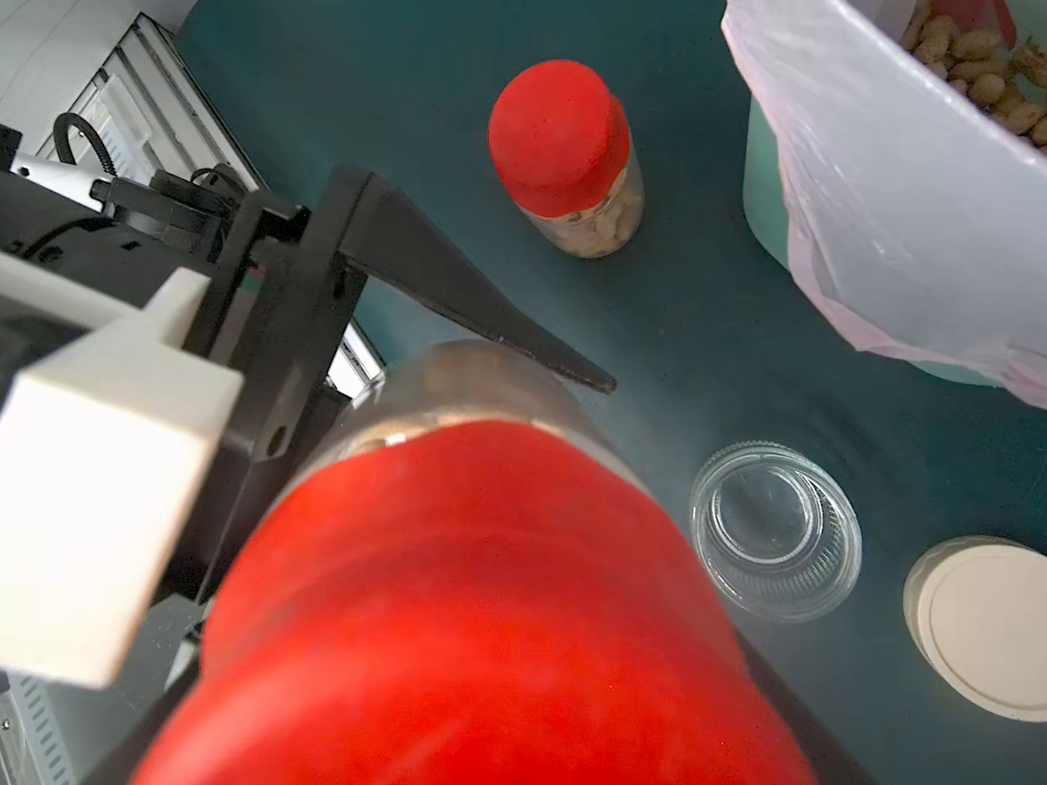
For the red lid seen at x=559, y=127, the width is 6.8cm.
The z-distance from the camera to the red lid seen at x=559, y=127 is 28.0cm.
